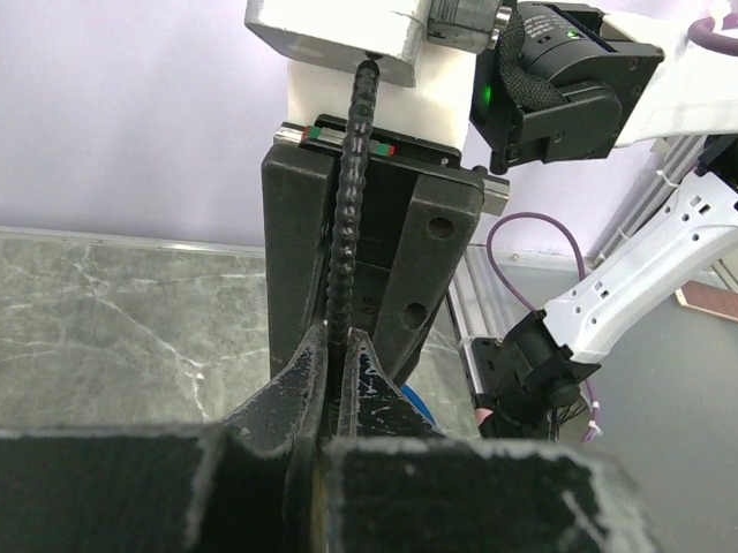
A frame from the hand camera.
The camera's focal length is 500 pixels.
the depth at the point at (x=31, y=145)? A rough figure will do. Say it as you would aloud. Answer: twenty-four inches
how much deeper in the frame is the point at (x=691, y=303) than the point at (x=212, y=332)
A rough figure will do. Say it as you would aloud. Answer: nine inches
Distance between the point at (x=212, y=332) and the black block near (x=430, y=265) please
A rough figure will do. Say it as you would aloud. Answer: nineteen inches
